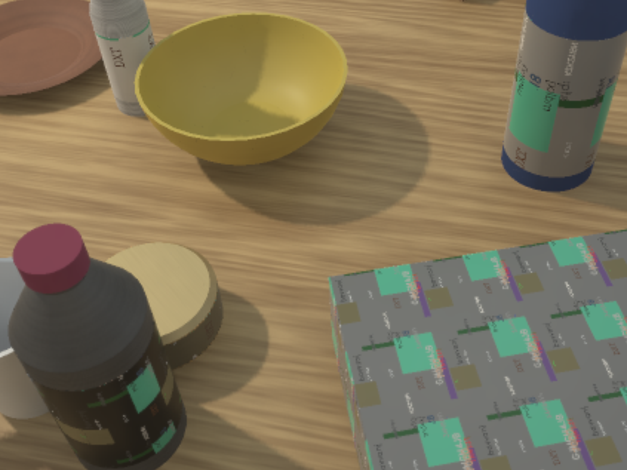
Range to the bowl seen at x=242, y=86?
66.9 cm
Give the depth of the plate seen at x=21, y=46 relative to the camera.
73.5 cm
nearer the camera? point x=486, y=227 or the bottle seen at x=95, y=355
The bottle seen at x=95, y=355
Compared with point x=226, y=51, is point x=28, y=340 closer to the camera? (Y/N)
Y
